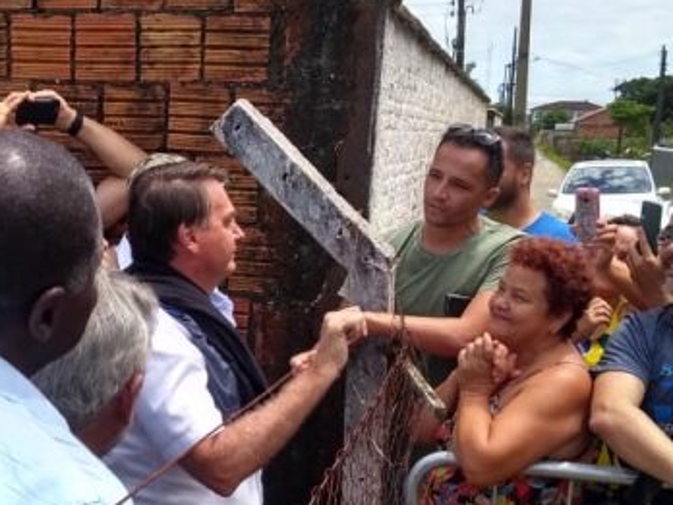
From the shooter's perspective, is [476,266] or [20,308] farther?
[476,266]

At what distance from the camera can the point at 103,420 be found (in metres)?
1.79

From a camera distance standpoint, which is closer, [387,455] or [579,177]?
[387,455]

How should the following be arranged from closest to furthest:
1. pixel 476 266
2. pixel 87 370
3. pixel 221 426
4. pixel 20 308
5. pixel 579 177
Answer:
pixel 20 308
pixel 87 370
pixel 221 426
pixel 476 266
pixel 579 177

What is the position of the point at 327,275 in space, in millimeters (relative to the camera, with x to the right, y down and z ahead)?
(-33, 81, 3566)

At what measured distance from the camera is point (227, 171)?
11.7ft

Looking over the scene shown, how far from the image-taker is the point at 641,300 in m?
3.70

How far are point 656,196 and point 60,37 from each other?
1539cm

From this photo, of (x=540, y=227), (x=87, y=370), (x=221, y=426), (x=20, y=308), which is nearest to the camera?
(x=20, y=308)

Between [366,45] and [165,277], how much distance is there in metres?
1.38

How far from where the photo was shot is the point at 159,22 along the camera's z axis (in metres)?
3.55

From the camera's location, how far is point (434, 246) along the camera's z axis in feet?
11.4

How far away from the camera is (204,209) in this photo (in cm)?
248

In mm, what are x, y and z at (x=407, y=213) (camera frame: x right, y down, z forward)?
(374, -202, 5743)

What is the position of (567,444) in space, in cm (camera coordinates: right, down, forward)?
(61, 51, 279)

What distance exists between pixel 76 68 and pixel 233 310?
39.4 inches

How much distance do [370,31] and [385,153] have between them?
0.86m

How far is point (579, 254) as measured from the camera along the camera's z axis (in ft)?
9.42

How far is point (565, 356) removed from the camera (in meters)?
2.82

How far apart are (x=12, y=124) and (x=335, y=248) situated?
1.38m

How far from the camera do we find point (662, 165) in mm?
17721

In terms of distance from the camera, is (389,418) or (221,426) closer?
(221,426)

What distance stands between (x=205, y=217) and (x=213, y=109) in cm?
117
